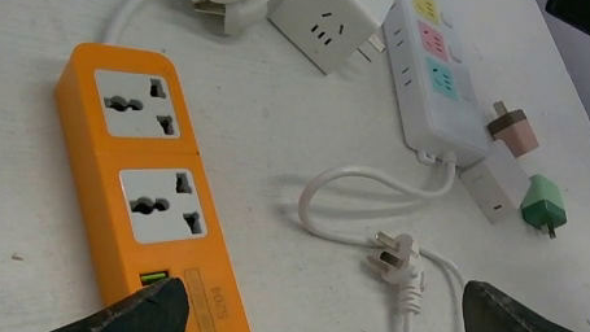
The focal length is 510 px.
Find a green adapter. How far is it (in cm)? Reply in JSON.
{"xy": [545, 210], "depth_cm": 48.8}
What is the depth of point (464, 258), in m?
0.412
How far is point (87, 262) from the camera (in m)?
0.223
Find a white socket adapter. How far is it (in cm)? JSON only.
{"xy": [340, 3], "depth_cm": 33.4}
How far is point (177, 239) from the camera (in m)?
0.220
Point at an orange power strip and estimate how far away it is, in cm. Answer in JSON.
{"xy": [152, 226], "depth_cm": 21.5}
